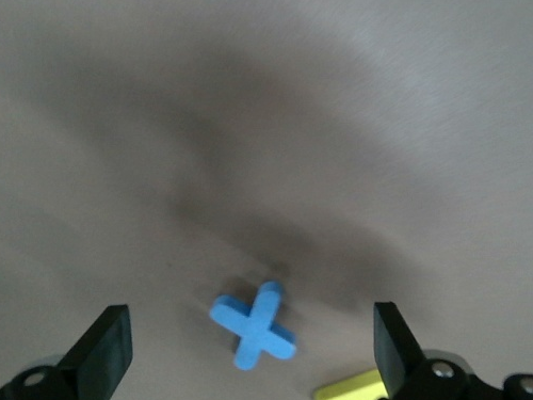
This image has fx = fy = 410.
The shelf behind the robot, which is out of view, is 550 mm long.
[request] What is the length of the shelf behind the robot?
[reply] The shelf behind the robot is 550 mm long.
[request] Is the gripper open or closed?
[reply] It is open.
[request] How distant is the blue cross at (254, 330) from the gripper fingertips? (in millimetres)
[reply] 11 mm.
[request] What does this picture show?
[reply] Two dark gripper fingers are spread apart over a plain greyish surface with soft shadows, with a few brightly coloured items near the bottom of the view.
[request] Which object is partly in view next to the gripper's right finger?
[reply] A bright yellow object is next to the right finger, partly cut off by the bottom edge.
